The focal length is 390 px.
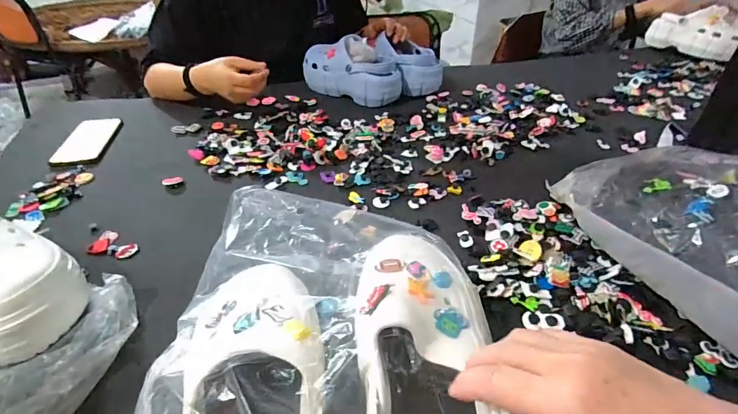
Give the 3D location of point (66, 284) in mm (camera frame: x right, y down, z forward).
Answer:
(-299, 77, 389)

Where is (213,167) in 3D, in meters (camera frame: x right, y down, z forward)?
(-0.258, -0.066, 0.650)

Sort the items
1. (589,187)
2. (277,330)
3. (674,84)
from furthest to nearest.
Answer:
(674,84)
(589,187)
(277,330)

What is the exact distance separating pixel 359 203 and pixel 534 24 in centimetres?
141.3

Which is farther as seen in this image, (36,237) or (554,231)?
(554,231)

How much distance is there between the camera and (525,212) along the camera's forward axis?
0.544m

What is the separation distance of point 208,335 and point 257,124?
0.551 metres

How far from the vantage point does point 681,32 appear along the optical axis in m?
1.150

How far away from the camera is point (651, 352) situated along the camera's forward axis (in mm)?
385

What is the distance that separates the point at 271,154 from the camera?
0.668m

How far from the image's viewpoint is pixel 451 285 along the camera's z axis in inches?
13.89

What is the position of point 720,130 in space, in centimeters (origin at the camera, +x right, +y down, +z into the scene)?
(57.9, -12.6, 64.6)

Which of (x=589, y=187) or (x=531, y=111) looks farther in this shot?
(x=531, y=111)

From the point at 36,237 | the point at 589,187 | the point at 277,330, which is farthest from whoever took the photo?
the point at 589,187

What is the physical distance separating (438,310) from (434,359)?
45 mm

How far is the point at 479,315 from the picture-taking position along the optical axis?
13.58 inches

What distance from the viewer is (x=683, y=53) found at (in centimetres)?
114.1

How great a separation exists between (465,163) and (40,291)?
0.583 meters

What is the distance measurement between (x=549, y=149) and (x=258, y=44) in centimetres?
73.1

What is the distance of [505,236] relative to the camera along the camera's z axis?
1.655 ft

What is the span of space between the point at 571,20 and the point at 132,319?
1.515 m

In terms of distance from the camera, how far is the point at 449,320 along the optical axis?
0.317m

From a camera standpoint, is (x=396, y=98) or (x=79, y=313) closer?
(x=79, y=313)
